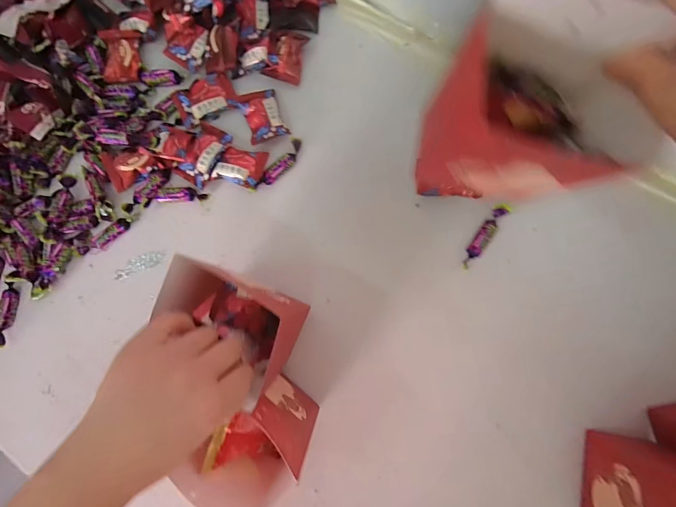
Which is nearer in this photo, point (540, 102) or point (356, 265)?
point (540, 102)

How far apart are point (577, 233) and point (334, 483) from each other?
39.0 centimetres

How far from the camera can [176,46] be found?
0.438 meters

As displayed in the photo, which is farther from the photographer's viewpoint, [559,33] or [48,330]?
[48,330]

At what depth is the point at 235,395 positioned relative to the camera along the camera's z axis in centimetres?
23.8

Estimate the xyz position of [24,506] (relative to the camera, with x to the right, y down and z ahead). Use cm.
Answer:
(-16.7, 13.5, 18.5)

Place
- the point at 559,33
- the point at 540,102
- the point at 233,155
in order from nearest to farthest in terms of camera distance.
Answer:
the point at 559,33 < the point at 540,102 < the point at 233,155

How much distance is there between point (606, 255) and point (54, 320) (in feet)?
2.146

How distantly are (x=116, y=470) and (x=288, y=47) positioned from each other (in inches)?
17.43

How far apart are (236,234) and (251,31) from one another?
26.0cm

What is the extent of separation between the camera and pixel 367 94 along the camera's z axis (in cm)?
44.1

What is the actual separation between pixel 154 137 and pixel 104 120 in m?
0.065

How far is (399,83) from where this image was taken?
43.5 cm

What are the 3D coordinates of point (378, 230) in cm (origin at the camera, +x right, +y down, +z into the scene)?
(5.3, -2.9, 44.5)

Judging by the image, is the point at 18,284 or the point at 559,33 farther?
the point at 18,284

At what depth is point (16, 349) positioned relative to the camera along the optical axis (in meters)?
0.410

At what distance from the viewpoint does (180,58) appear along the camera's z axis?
0.437 meters

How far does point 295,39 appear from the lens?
1.396 ft

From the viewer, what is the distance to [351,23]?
0.450m

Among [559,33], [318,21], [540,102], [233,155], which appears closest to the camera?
[559,33]

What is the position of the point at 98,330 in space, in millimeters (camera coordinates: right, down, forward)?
(-283, 91, 409)

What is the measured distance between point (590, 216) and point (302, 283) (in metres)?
0.338

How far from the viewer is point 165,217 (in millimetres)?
422
